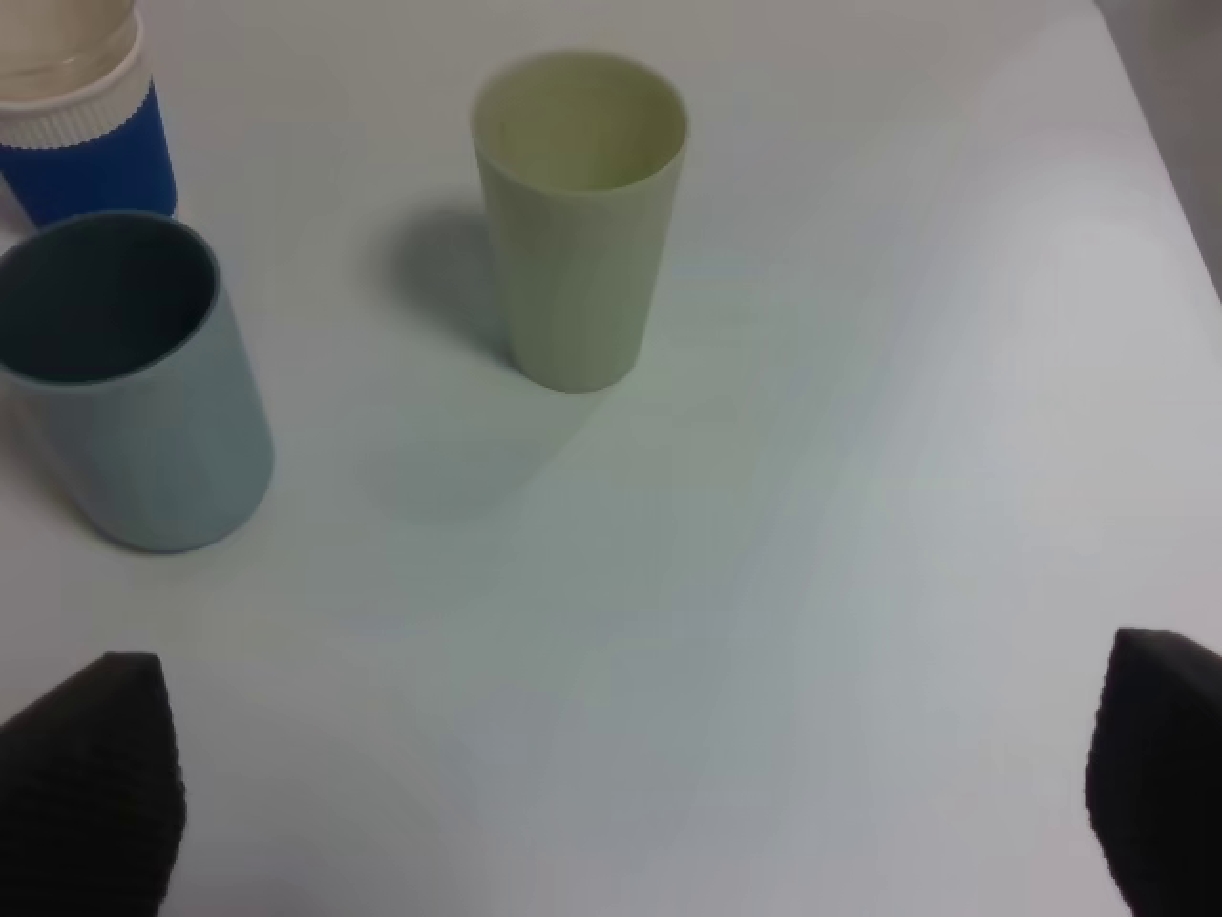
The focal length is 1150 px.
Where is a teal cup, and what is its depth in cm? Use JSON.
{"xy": [132, 384], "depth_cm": 31.9}
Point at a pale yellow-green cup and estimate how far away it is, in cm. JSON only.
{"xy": [579, 220], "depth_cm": 35.9}
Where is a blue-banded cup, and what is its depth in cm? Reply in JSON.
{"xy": [81, 125], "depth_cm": 41.7}
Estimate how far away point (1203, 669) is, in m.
0.107
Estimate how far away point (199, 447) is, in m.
0.358
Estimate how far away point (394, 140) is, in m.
0.531
